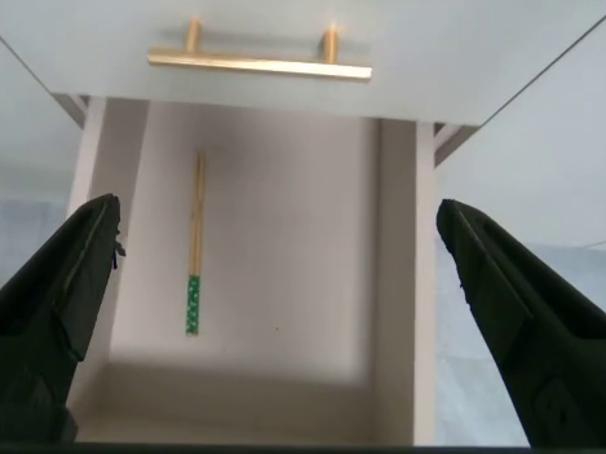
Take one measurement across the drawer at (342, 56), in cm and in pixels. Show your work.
Actual size ~ 42.0 cm
Endpoints: (20, 56), (557, 56)
Apparent size = 557 - 20 = 537 px
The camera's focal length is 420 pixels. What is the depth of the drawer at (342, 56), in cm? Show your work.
Depth = focal length * actual size / apparent size = 420 * 42.0 / 537 = 32.8 cm
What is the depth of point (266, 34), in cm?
30.6
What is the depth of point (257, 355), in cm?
49.9
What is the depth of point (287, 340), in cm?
50.2
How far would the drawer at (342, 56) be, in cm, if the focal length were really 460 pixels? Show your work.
Depth = focal length * actual size / apparent size = 460 * 42.0 / 537 = 36.0 cm
